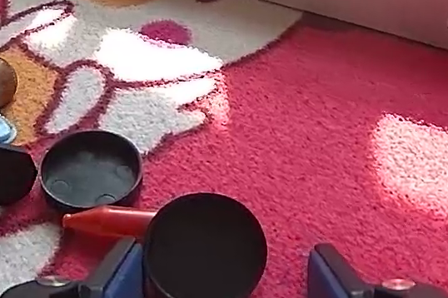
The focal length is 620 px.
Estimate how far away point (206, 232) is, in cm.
14.9
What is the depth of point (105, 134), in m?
0.20
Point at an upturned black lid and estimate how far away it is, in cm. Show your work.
Position in the image: (91, 171)
Opposite edges: (39, 176), (141, 163)
Size in the image = sqrt((141 - 39)**2 + (176 - 163)**2) = 103 px
Actual size ~ 3.4 cm
Depth = focal length * actual size / size in the image = 620 * 3.4 / 103 = 20.5 cm
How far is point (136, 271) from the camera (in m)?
0.12
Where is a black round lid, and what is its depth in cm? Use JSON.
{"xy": [205, 250], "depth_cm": 14.8}
